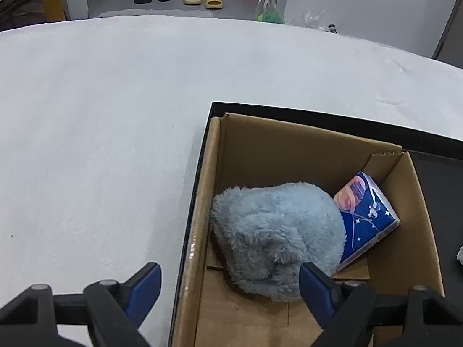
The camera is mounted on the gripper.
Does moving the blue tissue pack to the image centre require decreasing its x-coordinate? yes
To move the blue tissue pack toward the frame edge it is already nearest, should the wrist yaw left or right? left
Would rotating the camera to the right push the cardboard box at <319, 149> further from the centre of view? no
